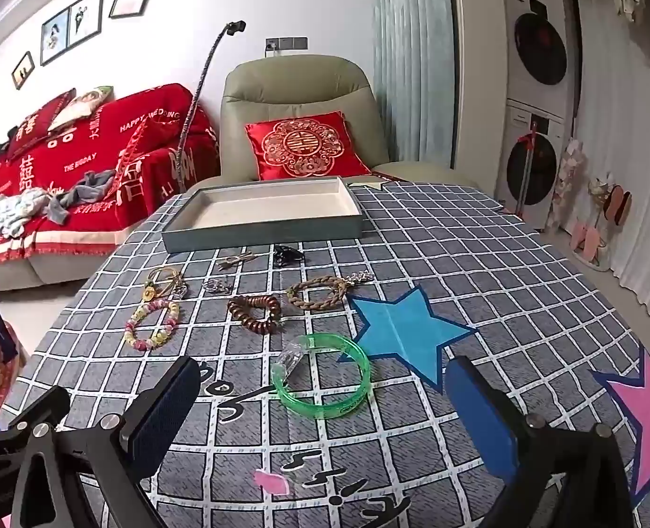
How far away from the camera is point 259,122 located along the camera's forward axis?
45.55 inches

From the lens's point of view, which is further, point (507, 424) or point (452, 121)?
point (452, 121)

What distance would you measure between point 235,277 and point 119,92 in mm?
2032

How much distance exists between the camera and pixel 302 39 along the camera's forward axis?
4.628 ft

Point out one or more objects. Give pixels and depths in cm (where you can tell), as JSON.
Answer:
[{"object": "pastel bead bracelet", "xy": [152, 325]}, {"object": "shallow grey tray", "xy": [263, 233], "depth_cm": 38.9}, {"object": "green bangle", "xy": [322, 374]}, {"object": "brown coil bracelet", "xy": [254, 313]}, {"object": "flower", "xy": [164, 279], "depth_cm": 33.2}, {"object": "braided bracelet", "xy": [319, 291]}]

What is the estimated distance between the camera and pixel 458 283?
31.5cm

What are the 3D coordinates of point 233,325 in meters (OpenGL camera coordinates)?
(-0.087, -0.058, -0.264)

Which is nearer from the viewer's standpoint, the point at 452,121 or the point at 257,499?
the point at 257,499

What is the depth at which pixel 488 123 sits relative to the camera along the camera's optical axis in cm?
104.4

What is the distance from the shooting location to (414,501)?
0.403 feet

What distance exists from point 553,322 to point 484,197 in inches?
16.60

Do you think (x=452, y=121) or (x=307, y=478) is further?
(x=452, y=121)

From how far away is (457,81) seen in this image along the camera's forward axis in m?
0.952

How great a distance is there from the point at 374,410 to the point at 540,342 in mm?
188

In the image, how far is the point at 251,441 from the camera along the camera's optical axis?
165 mm

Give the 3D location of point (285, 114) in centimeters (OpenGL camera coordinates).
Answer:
(-17.5, 67.4, -117.8)

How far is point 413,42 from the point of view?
97.1cm

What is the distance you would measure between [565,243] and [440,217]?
2.056 metres
